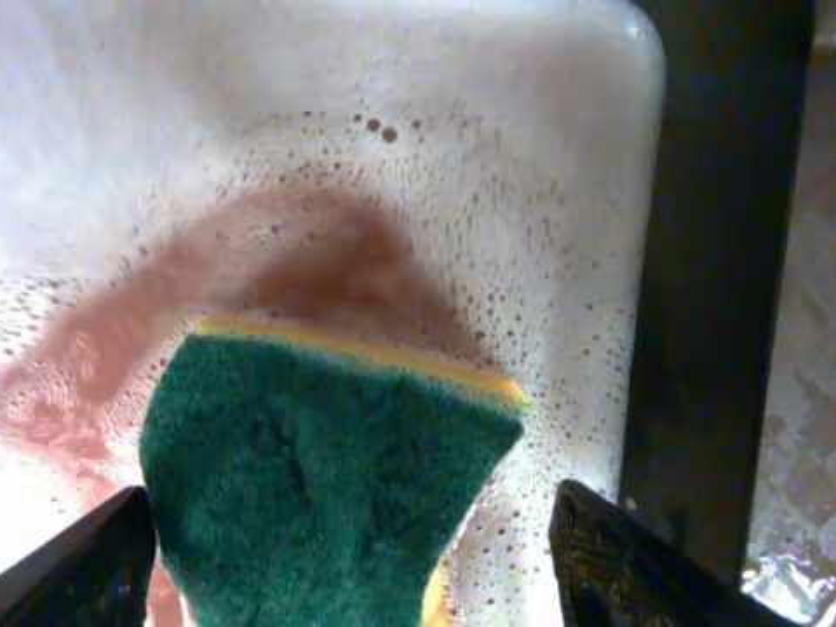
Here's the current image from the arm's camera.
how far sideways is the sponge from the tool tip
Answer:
left 0.4 centimeters
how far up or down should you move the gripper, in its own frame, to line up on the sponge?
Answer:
up 0.8 centimeters
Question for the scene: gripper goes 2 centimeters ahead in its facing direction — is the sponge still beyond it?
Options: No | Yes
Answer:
No
